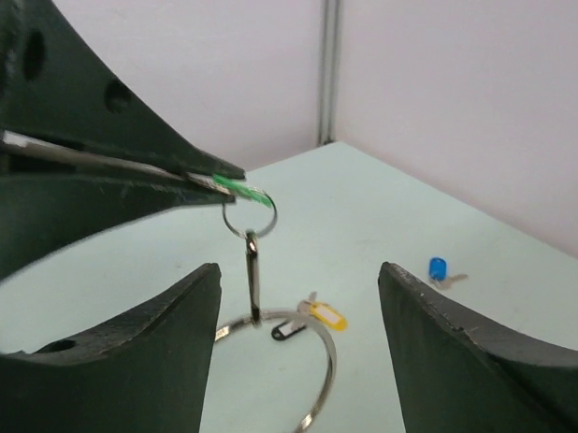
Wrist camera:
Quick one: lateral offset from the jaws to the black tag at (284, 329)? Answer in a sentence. Relative to the jaws, the side-to-side position of the black tag at (284, 329) is 18 millimetres left.
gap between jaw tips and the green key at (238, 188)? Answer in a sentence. Measured at the fingertips, my distance to the green key at (238, 188) is 38 millimetres.
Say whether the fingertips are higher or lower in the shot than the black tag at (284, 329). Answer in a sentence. The fingertips are higher in the shot.
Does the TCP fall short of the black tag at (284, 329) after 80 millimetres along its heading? Yes.
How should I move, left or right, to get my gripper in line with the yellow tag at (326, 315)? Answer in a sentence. From the hand's current position, the yellow tag at (326, 315) is to the right.
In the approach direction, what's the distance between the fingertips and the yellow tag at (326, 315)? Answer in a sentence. Along the gripper's pointing direction, the yellow tag at (326, 315) lies ahead of the fingertips by 140 millimetres.
